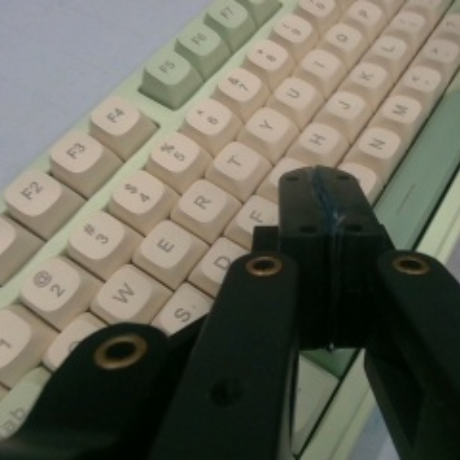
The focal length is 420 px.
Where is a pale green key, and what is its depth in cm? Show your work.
Location: (171, 77)
Edge pixels: (153, 99), (185, 60)
Apparent size = √((185 − 153)² + (99 − 60)²) = 50 px
Physical size ≈ 1.9 cm
Distance from the camera = focal length × physical size / apparent size = 420 × 1.9 / 50 = 16.0 cm
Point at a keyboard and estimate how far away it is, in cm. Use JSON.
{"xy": [376, 89], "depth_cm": 16.1}
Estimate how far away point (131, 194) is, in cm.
13.4
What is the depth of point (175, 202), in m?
0.140
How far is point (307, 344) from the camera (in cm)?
8.6
